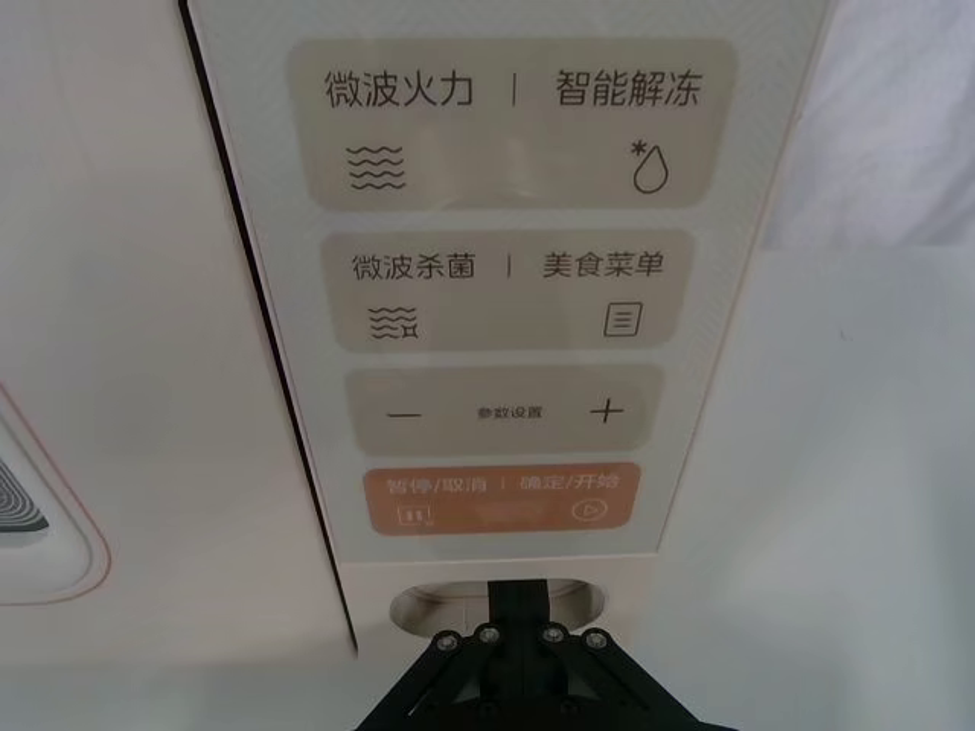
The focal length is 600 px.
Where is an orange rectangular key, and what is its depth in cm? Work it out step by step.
Position in the image: (501, 498)
Opposite edges: (368, 503), (636, 495)
Span in the image = sqrt((636 - 368)^2 + (503 - 495)^2) = 268 px
True span ≈ 5.8 cm
Distance = focal length * true span / span in the image = 600 * 5.8 / 268 = 13.0 cm
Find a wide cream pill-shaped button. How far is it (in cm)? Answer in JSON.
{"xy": [434, 605], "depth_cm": 17.3}
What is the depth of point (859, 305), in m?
0.355
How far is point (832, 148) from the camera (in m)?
0.442
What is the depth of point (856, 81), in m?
0.413
